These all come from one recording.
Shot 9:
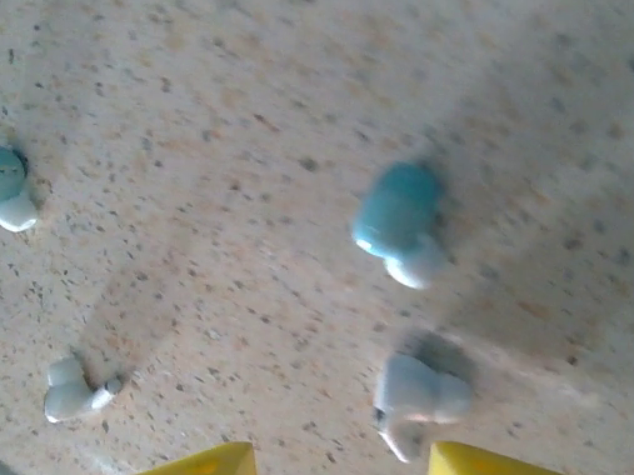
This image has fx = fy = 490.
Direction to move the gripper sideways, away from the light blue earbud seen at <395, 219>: left.
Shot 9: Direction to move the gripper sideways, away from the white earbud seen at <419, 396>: left.
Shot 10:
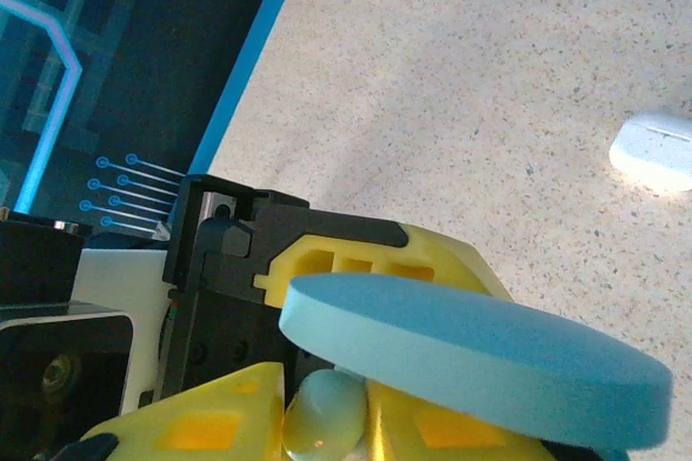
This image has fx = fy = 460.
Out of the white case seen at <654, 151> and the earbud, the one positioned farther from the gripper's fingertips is the white case.
